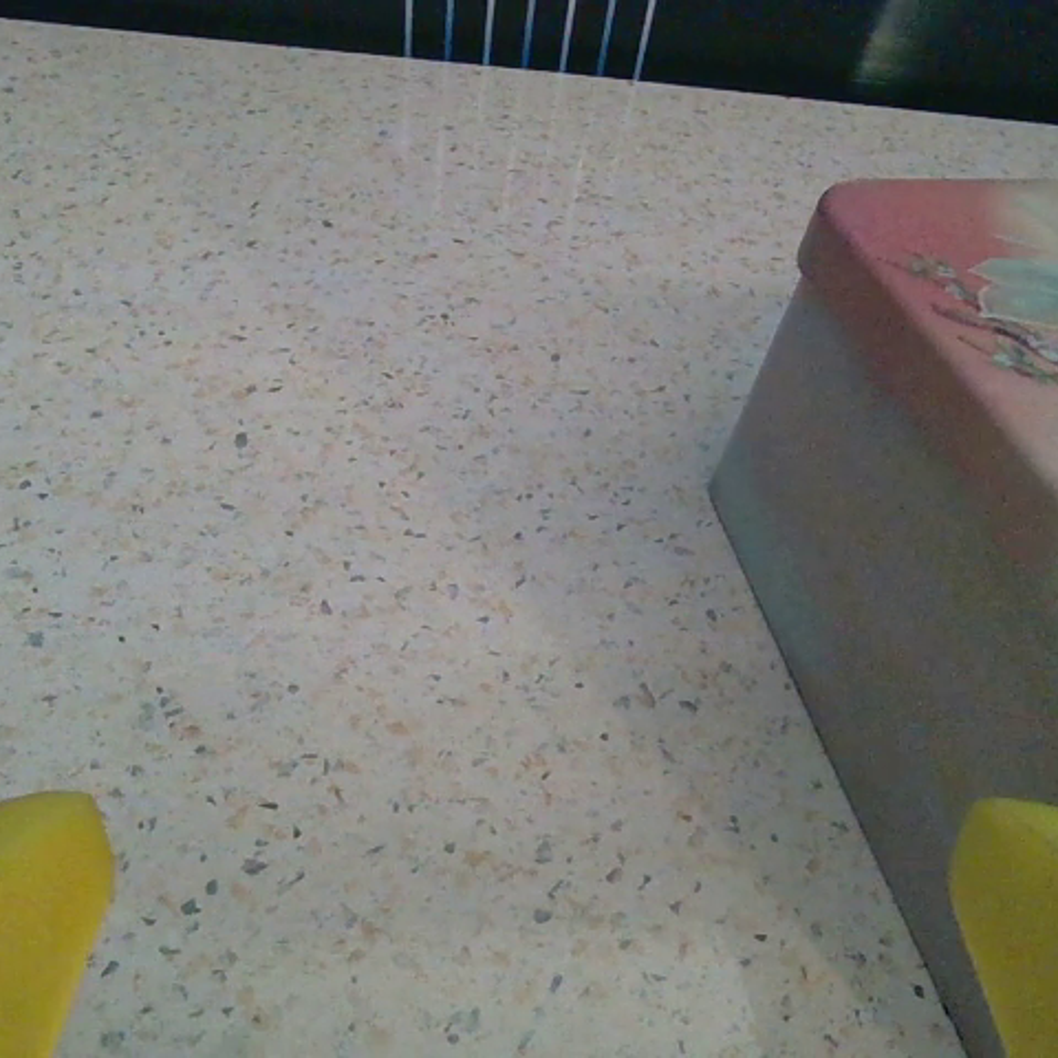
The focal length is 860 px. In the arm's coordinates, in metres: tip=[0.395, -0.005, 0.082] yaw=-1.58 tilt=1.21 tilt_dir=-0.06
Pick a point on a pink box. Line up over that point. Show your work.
Pink box: pixel (968, 479)
Going straight down, the gripper lands at: (470, 1003)
Error right in the picture ≈ 0.069 m
Error up in the picture ≈ 0.060 m
Picture right, in the arm's axes = (cos(yaw), sin(yaw)) = (cos(-1.58), sin(-1.58)) = (-0.009, -1.000)
Picture up, in the arm's axes = (-sin(yaw), cos(yaw)) = (1.000, -0.009)
Move = error right × picture right + error up × picture up = 0.069 × (-0.009, -1.000) + 0.060 × (1.000, -0.009) = (0.059, -0.070) m
Goal = tip + move = (0.395, -0.005) + (0.059, -0.070) = (0.454, -0.075) m
Distance to move = √(0.059² + (-0.070)²) = 0.092 m
Lined up before moving (within 0.02 m)? 0.092 ≥ 0.02, so no
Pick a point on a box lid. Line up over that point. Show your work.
Box lid: pixel (1037, 320)
Going straight down, the gripper lands at: (470, 1003)
Error right in the picture ≈ 0.085 m
Error up in the picture ≈ 0.088 m
Picture right, in the arm's axes = (cos(yaw), sin(yaw)) = (cos(-1.58), sin(-1.58)) = (-0.009, -1.000)
Picture up, in the arm's axes = (-sin(yaw), cos(yaw)) = (1.000, -0.009)
Move = error right × picture right + error up × picture up = 0.085 × (-0.009, -1.000) + 0.088 × (1.000, -0.009) = (0.087, -0.086) m
Goal = tip + move = (0.395, -0.005) + (0.087, -0.086) = (0.482, -0.091) m
Distance to move = √(0.087² + (-0.086)²) = 0.122 m
Lined up before moving (within 0.02 m)? 0.122 ≥ 0.02, so no
